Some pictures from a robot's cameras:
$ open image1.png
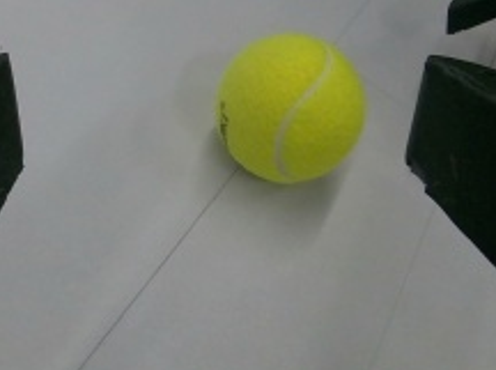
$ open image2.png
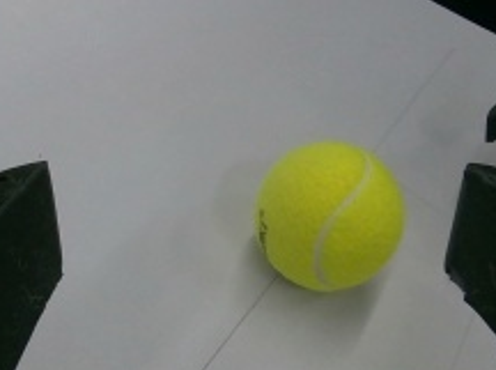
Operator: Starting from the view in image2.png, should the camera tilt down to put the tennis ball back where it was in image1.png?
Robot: Yes.
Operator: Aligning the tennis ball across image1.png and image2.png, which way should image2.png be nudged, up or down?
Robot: Up.
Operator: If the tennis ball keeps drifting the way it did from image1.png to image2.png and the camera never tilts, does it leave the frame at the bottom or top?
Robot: Bottom.
